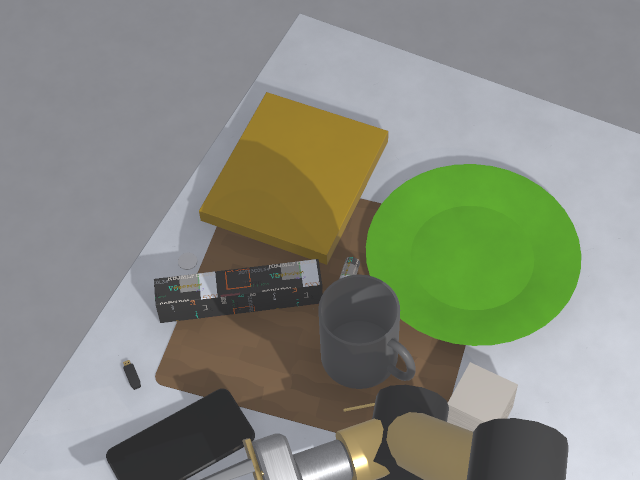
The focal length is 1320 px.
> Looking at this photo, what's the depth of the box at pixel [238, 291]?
The camera is 1.56 meters from the box at pixel [238, 291].
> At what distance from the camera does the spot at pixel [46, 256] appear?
The camera is 2.42 meters from the spot at pixel [46, 256].
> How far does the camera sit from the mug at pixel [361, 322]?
1.58 meters.
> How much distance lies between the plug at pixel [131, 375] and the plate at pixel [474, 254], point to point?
roughly 0.44 meters
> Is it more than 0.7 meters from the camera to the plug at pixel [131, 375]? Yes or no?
yes
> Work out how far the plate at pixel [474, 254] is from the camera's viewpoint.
1.62 meters, roughly.
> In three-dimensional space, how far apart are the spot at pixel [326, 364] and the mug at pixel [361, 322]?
Approximately 0.08 meters.
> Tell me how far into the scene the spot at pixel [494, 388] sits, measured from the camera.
Somewhere near 1.46 meters.
